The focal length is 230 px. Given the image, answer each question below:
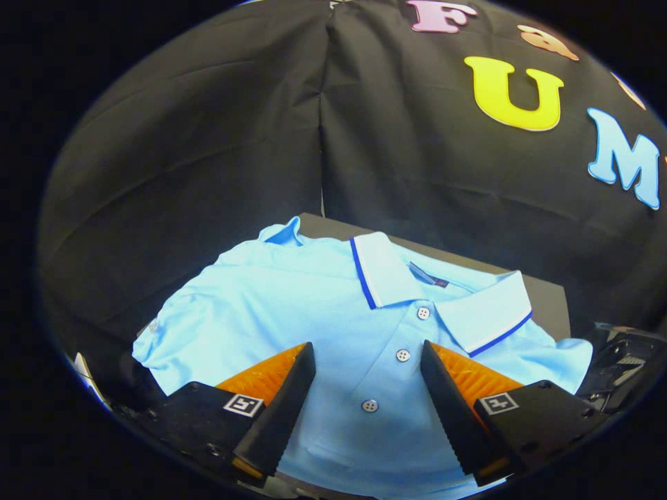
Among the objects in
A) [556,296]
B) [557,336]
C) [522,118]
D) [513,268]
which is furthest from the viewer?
[513,268]

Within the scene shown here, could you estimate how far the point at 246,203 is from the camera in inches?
25.45

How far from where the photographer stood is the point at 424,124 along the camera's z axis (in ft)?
1.811

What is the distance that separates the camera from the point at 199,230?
0.597 m

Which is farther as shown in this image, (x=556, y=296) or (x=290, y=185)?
(x=290, y=185)

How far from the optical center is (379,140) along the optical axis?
0.632 m

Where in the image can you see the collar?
(442, 291)

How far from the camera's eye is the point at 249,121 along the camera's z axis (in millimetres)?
518

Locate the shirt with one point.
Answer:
(310, 313)

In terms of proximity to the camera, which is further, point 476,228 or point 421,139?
point 476,228

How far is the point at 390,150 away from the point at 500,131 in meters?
0.362

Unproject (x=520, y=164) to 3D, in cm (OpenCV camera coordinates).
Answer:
(53.1, -30.7, 45.3)

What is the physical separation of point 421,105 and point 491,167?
30.8cm

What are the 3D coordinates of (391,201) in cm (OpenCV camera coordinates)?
(19.5, -19.6, 74.8)

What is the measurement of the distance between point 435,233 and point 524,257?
0.346 m

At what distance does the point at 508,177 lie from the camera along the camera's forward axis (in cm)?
50.0

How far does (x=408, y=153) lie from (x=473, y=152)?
0.207 meters

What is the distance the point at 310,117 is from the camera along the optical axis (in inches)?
23.71

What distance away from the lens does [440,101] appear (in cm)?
48.2
